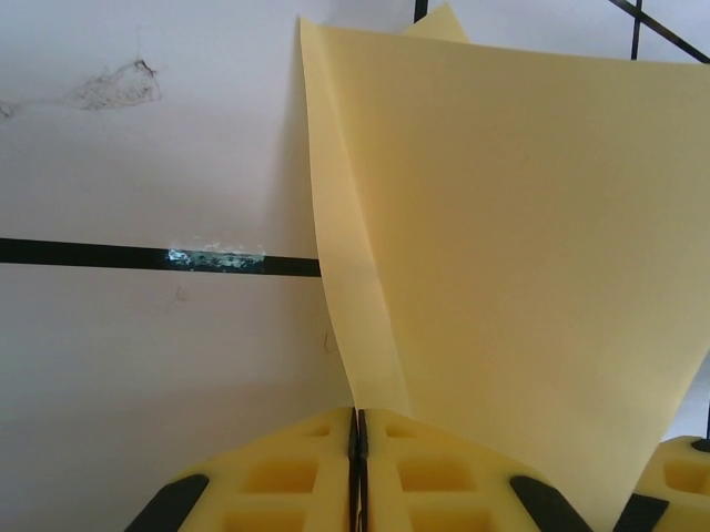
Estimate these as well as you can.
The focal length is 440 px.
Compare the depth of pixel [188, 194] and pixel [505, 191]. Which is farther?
pixel [505, 191]
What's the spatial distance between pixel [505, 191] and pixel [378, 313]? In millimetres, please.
roughly 43mm
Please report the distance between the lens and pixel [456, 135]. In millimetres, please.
roughly 105mm
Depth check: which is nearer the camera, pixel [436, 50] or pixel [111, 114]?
pixel [111, 114]
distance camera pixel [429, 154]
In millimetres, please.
roughly 105mm
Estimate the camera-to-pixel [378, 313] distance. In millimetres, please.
roughly 107mm
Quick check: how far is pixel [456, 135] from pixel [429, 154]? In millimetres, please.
roughly 8mm
